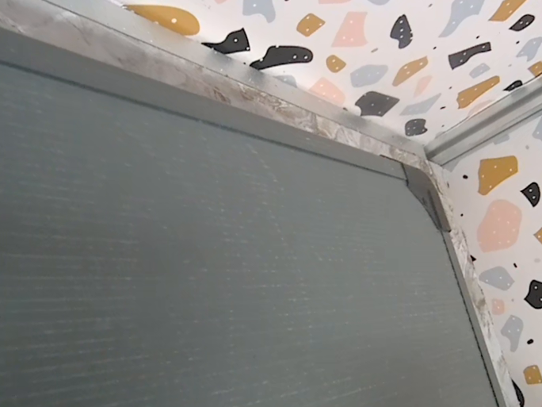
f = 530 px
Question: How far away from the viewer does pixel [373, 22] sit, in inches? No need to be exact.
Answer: 18

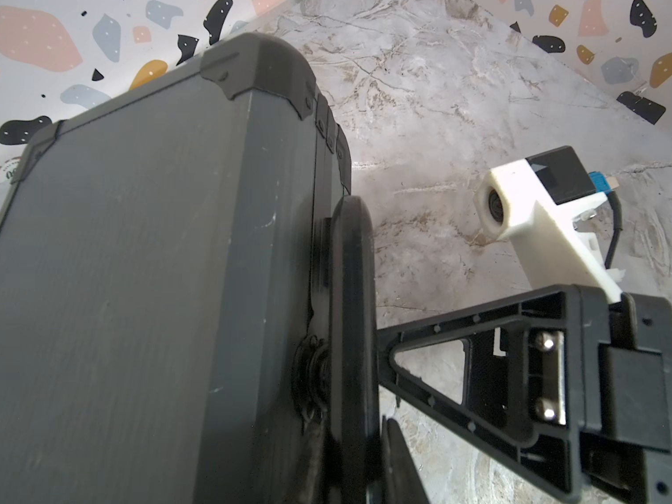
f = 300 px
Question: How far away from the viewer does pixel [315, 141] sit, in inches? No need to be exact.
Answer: 6

